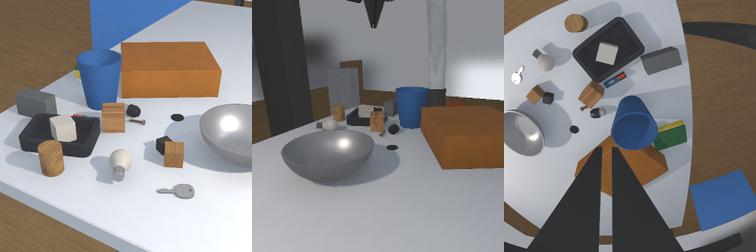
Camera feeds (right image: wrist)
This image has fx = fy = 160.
How far apart sideways are the gripper tips and the plug, and in what direction, in centimeters? Reply in plain English. For the plug: 2.4 centimeters to the left.
For this image, determine the depth of the battery. Give it in centimeters. Reply in plain English. Maybe 32.0 centimeters.
Check whether the cylinder lies right of the TCP. No
So how far away from us is the plug in this picture, in centimeters? Reply in plain English. Roughly 35.5 centimeters from the viewpoint.
How far left or right of the fingertips is the battery, in centimeters? Reply in plain English. Close to 1.4 centimeters to the right.
